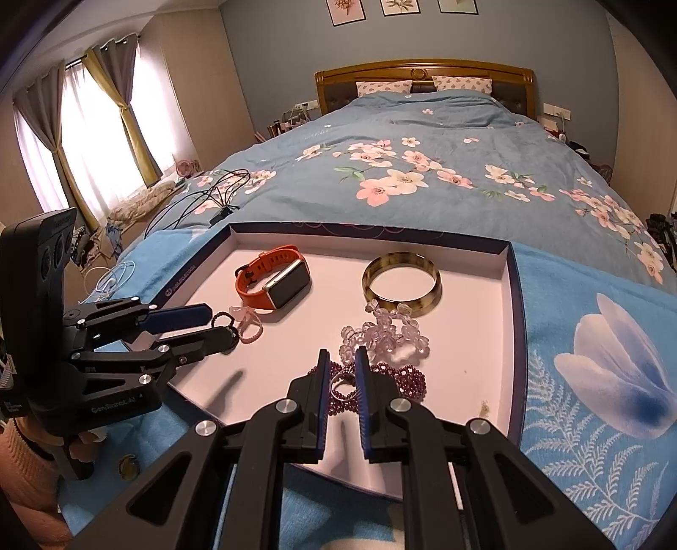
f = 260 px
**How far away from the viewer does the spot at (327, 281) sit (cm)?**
about 22.2 centimetres

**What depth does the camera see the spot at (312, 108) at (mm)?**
about 1999 millimetres

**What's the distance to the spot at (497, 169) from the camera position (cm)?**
about 57.8 centimetres

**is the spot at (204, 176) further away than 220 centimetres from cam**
no

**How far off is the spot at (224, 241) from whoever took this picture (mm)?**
about 284 millimetres

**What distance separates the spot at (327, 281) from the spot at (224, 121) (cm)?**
about 274.7 centimetres

